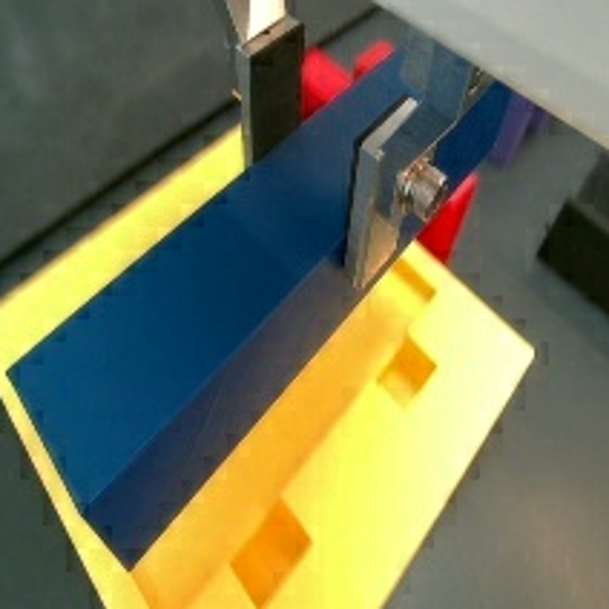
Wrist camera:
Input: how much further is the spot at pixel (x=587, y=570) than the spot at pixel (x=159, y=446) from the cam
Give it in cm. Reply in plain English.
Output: 16.1 cm farther.
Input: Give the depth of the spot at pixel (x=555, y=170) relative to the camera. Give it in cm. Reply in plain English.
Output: It's about 41.8 cm away.
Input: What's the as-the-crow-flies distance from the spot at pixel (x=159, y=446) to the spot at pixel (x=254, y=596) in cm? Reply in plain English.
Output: Approximately 14.7 cm.
